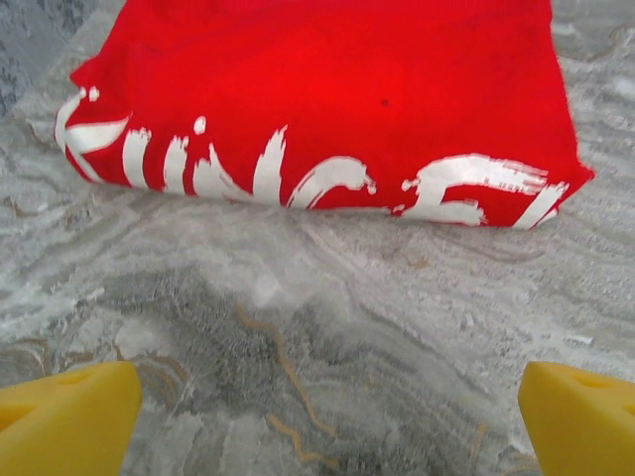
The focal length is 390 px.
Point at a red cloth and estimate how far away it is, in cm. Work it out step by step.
Position in the image: (409, 108)
Edge pixels: (60, 114), (569, 114)
Size in the image = 569 - 60 = 509 px
Actual size ≈ 21.2 cm
Depth = focal length * actual size / size in the image = 390 * 21.2 / 509 = 16.2 cm
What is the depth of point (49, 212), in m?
0.190
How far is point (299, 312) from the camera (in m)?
0.157
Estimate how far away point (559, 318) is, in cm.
15.2
